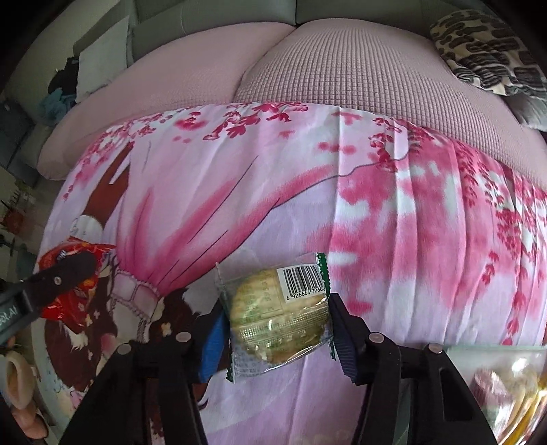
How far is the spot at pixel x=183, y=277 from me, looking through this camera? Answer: approximately 14.4 centimetres
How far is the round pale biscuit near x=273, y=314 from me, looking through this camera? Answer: approximately 9.7 centimetres
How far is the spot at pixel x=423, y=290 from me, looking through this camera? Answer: approximately 11.5 centimetres
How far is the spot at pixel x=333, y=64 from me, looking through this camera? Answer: approximately 20.7 centimetres
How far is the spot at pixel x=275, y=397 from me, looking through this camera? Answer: approximately 10.9 centimetres
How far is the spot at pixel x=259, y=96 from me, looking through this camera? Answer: approximately 23.6 centimetres
